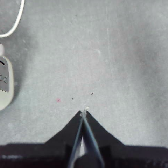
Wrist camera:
| the spot at pixel 11,113 z-depth | 16.0 in. |
| the spot at pixel 122,143 z-depth | 3.3 in. |
| the spot at pixel 140,24 z-depth | 18.0 in. |
